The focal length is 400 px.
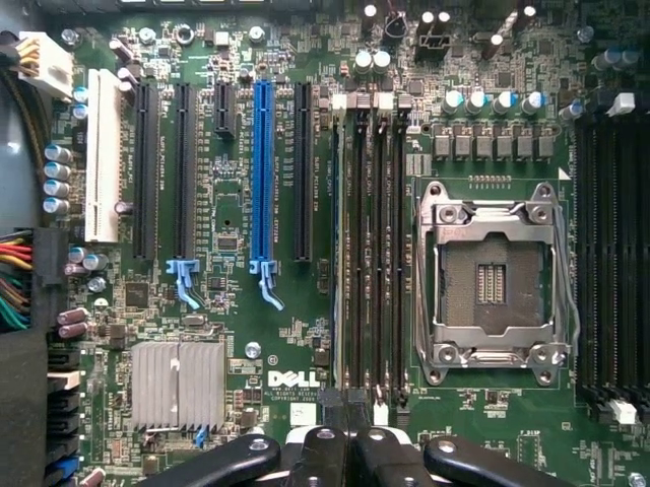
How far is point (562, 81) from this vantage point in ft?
0.678

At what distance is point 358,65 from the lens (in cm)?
20.3

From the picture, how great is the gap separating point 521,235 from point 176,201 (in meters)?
0.176

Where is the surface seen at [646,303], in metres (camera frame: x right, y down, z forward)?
(0.164, 0.028, 0.201)

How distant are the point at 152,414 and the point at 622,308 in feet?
0.795

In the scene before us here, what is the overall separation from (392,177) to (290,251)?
0.065 meters

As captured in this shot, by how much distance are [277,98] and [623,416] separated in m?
0.230

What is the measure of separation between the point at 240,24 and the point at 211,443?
22.2 cm

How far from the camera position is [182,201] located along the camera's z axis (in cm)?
20.4

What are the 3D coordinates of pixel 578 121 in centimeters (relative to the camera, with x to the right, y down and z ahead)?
(13.1, -6.5, 20.4)

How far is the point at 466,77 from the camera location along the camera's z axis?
20.8 cm

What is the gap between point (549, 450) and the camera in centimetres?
20.3

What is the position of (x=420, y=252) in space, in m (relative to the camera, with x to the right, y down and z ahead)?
(0.049, 0.002, 0.204)

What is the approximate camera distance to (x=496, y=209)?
20.1 cm

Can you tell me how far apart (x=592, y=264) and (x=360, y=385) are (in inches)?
5.25

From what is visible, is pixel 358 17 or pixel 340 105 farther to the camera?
pixel 358 17

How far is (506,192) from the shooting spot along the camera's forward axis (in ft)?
0.678

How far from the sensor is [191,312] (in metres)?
0.209

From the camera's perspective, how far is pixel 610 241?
20.2 cm
